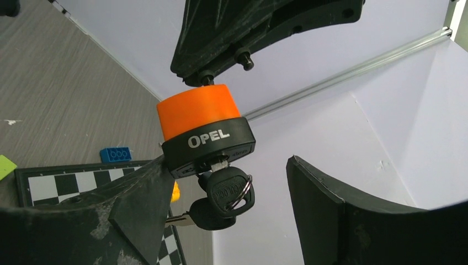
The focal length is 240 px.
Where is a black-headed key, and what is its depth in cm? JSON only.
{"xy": [228, 180], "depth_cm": 11.4}
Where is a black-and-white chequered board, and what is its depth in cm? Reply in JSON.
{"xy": [51, 184], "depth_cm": 37.8}
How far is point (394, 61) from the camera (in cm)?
84.7
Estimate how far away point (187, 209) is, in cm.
71.1
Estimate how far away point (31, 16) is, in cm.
48.2
